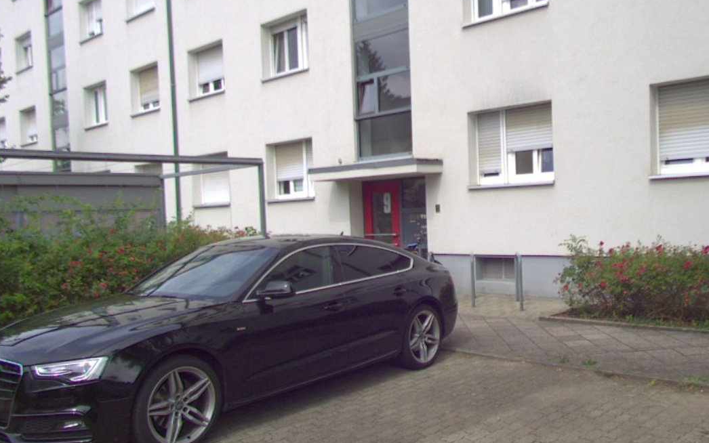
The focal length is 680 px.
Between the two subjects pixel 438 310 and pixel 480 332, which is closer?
pixel 438 310

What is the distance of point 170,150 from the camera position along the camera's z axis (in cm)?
1982

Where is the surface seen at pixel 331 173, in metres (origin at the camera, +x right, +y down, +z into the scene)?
(-0.41, -0.92, 13.60)

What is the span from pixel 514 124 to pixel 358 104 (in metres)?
3.79

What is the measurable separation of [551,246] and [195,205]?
440 inches

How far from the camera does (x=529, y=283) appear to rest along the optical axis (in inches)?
437

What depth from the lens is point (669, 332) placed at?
25.1 feet

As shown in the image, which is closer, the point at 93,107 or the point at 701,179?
the point at 701,179

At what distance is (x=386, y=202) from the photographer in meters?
15.1

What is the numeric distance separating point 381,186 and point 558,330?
6.26 m

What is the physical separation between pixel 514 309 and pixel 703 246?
9.68ft

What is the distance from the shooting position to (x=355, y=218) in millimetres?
14403

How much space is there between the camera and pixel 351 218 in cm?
1435

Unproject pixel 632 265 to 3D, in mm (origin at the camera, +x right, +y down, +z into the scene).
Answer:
(3618, 549, 8452)

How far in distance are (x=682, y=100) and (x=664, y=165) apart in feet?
3.09

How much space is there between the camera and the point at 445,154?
40.3 ft

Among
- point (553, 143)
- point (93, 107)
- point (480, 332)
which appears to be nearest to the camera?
point (480, 332)

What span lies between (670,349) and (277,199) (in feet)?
36.4

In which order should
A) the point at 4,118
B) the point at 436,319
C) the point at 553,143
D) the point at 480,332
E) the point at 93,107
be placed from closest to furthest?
the point at 436,319
the point at 480,332
the point at 553,143
the point at 93,107
the point at 4,118

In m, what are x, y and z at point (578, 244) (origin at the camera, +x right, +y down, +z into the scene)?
(3.54, 0.34, 10.34)

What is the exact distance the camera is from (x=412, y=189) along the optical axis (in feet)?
51.7

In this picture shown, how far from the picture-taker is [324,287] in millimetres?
5856
